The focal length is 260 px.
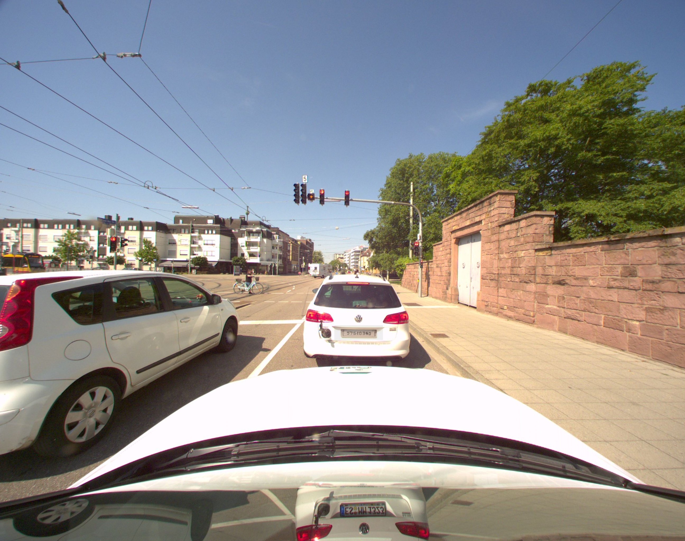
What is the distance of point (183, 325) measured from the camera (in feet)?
11.4

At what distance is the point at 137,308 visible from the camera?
315 cm

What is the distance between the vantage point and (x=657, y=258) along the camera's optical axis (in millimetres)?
3875

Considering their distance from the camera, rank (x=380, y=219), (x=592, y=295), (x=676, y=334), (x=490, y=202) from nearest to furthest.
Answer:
(x=676, y=334)
(x=592, y=295)
(x=490, y=202)
(x=380, y=219)

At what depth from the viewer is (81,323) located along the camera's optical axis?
7.37 ft

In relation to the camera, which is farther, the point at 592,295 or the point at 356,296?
the point at 592,295

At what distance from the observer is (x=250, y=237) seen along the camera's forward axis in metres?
69.1

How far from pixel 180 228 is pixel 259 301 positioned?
214 ft

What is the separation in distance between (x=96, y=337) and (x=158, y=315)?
760 mm

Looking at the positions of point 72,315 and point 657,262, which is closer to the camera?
point 72,315

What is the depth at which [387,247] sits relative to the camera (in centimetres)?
2949

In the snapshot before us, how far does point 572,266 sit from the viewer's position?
5378 mm

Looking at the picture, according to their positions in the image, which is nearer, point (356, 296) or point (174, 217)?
point (356, 296)

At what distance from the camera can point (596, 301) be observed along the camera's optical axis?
4.81m

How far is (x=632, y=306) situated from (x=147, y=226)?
78.7 metres

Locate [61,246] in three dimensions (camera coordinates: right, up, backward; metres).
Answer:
(-58.57, 4.49, -52.49)

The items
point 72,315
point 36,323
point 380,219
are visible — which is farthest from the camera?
point 380,219

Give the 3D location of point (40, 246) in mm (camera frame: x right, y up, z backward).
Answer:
(-74109, 5500, -61934)

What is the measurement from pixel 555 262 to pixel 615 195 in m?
11.2

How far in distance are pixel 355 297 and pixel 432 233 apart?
1728 centimetres

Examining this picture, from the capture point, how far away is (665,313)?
3745 mm

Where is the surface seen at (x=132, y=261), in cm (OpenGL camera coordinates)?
(-5139, 181, -6117)

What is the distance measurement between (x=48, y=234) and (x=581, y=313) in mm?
96006
